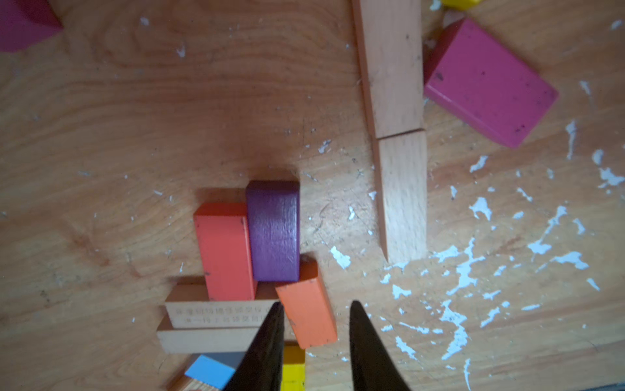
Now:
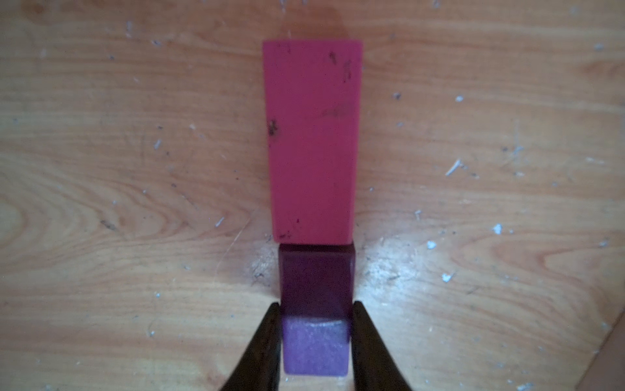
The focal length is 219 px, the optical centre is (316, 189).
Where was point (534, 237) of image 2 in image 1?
out of view
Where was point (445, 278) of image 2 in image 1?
[181, 54]
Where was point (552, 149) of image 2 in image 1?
out of view
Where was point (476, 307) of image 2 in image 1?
[227, 75]
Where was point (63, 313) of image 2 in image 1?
out of view
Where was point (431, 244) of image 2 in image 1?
[146, 22]
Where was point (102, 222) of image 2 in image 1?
out of view
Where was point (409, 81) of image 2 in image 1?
out of view
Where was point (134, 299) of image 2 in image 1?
out of view
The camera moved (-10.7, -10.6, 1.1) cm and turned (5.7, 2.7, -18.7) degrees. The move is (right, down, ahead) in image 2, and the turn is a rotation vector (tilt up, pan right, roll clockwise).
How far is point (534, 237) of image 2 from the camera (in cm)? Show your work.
In image 1: out of view, so can't triangulate
Depth ≈ 9.1 cm
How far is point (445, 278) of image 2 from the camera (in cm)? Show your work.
In image 1: (181, 54)
Lens distortion: small, but non-square pixels can throw off triangulation
Depth ≈ 9.8 cm
